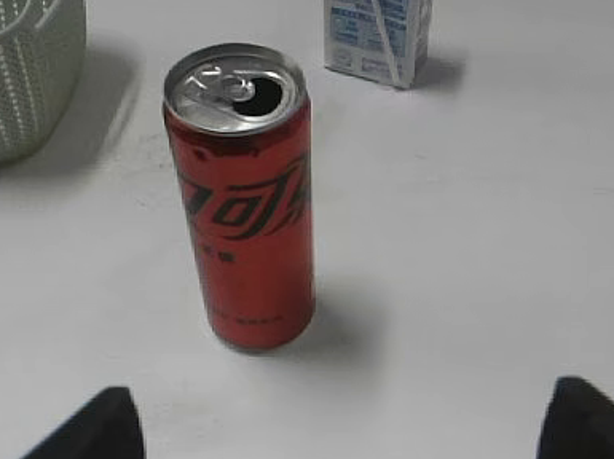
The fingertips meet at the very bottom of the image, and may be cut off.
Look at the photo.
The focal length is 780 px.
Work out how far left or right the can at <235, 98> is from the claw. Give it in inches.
Left 1.4 inches
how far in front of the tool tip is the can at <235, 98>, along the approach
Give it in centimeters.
18.3 centimeters
